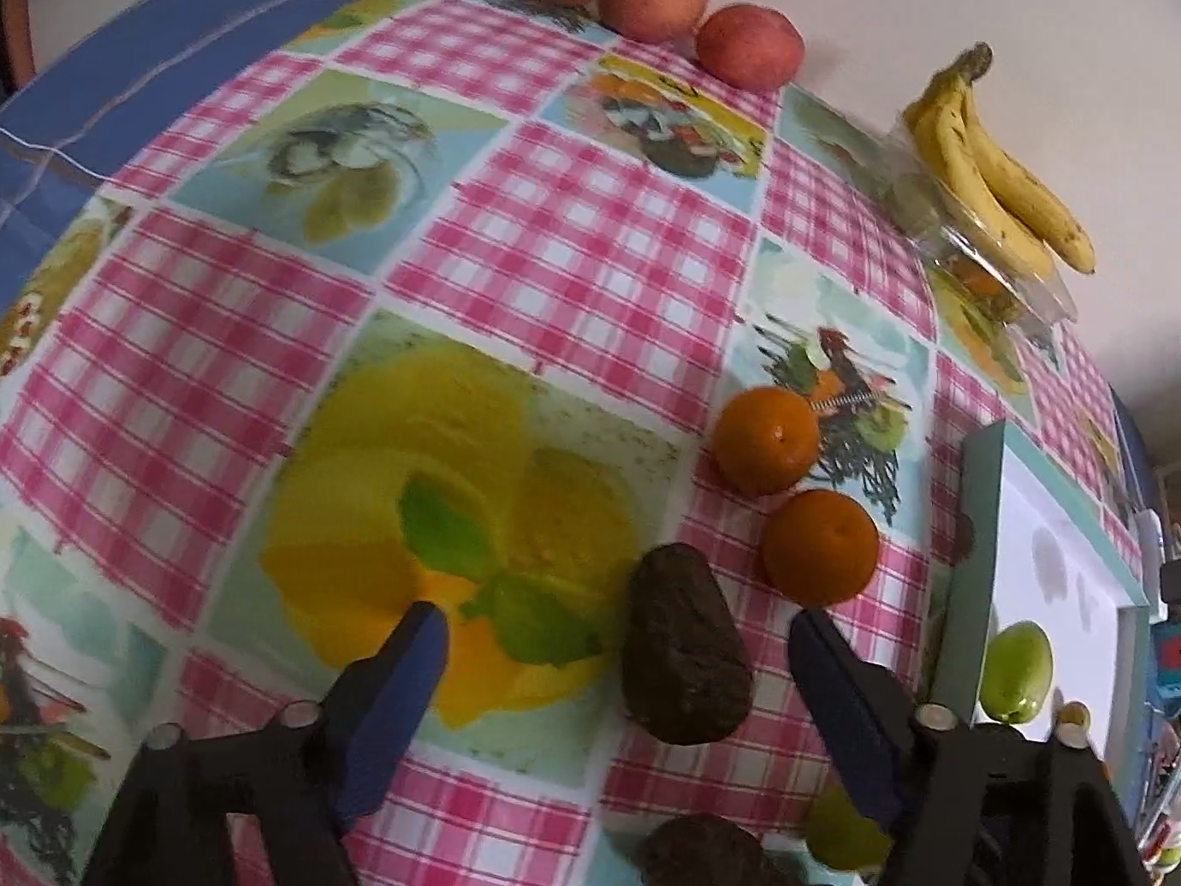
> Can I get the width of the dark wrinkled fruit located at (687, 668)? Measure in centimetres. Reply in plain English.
Edge to edge, the dark wrinkled fruit located at (687, 668) spans 3.1 cm.
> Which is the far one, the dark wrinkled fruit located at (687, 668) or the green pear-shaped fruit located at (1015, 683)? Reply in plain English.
As for the dark wrinkled fruit located at (687, 668) and the green pear-shaped fruit located at (1015, 683), the farther away is the green pear-shaped fruit.
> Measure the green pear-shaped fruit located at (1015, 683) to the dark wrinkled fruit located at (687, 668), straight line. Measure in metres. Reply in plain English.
The distance separating the green pear-shaped fruit located at (1015, 683) and the dark wrinkled fruit located at (687, 668) is roughly 0.158 m.
